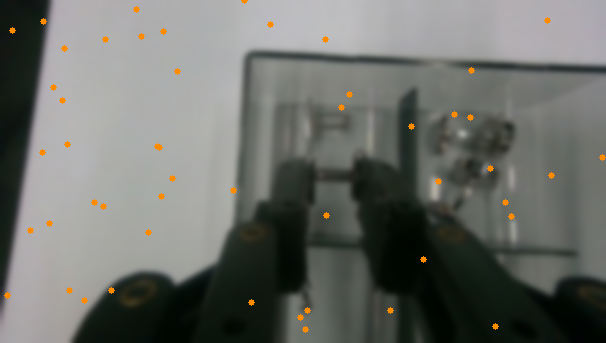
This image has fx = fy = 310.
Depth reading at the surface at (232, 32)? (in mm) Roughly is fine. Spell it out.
One hundred forty-five millimetres
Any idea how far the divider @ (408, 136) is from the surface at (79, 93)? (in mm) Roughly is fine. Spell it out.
One hundred forty-eight millimetres
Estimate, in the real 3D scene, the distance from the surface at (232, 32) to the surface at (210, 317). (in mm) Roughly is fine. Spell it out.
One hundred thirty-two millimetres
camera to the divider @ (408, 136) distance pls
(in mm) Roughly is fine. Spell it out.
One hundred twenty-eight millimetres
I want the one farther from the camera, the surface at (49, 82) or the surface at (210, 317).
The surface at (49, 82)
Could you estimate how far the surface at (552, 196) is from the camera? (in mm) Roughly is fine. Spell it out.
One hundred thirty-eight millimetres
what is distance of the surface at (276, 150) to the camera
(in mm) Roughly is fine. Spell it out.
One hundred thirty-eight millimetres
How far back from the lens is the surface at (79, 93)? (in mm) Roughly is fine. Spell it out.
One hundred forty-two millimetres
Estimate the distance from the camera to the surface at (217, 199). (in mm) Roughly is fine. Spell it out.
One hundred thirty-seven millimetres
